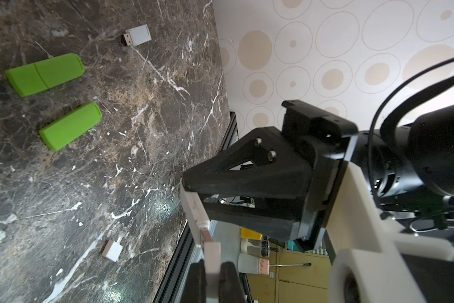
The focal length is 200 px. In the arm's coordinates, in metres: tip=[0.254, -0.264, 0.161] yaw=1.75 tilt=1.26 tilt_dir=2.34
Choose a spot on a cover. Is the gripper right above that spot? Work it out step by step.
Cover: at (213, 257)
Where the gripper would land: (211, 273)
Offset right in the picture ≈ -0.004 m
Offset up in the picture ≈ 0.008 m
Picture right, in the arm's axes = (cos(yaw), sin(yaw)) = (cos(1.75), sin(1.75)) = (-0.178, 0.984)
Picture up, in the arm's axes = (-sin(yaw), cos(yaw)) = (-0.984, -0.178)
Move = offset right × picture right + offset up × picture up = -0.004 × (-0.178, 0.984) + 0.008 × (-0.984, -0.178) = (-0.007, -0.005) m
Goal = tip + move = (0.254, -0.264) + (-0.007, -0.005) = (0.247, -0.269) m
Length of the move = √((-0.007)² + (-0.005)²) = 0.009 m
Lined up (within 0.02 m)? 0.009 < 0.02, so yes
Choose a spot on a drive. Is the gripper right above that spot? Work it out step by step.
Drive: at (194, 209)
Where the gripper would land: (211, 273)
Offset right in the picture ≈ 0.024 m (measured in the arm's xy plane; from this camera angle, the point appears left of the landing spot)
Offset up in the picture ≈ 0.023 m
Picture right, in the arm's axes = (cos(yaw), sin(yaw)) = (cos(1.75), sin(1.75)) = (-0.178, 0.984)
Picture up, in the arm's axes = (-sin(yaw), cos(yaw)) = (-0.984, -0.178)
Move = offset right × picture right + offset up × picture up = 0.024 × (-0.178, 0.984) + 0.023 × (-0.984, -0.178) = (-0.027, 0.020) m
Goal = tip + move = (0.254, -0.264) + (-0.027, 0.020) = (0.227, -0.244) m
Length of the move = √((-0.027)² + 0.020²) = 0.034 m
Lined up (within 0.02 m)? 0.034 ≥ 0.02, so no
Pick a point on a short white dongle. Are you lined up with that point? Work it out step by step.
Short white dongle: at (137, 35)
Where the gripper would land: (211, 273)
Offset right in the picture ≈ 0.102 m (measured in the arm's xy plane; from this camera angle, the point appears left of the landing spot)
Offset up in the picture ≈ 0.212 m
Picture right, in the arm's axes = (cos(yaw), sin(yaw)) = (cos(1.75), sin(1.75)) = (-0.178, 0.984)
Picture up, in the arm's axes = (-sin(yaw), cos(yaw)) = (-0.984, -0.178)
Move = offset right × picture right + offset up × picture up = 0.102 × (-0.178, 0.984) + 0.212 × (-0.984, -0.178) = (-0.227, 0.063) m
Goal = tip + move = (0.254, -0.264) + (-0.227, 0.063) = (0.027, -0.201) m
Length of the move = √((-0.227)² + 0.063²) = 0.236 m
Lined up (within 0.02 m)? 0.236 ≥ 0.02, so no
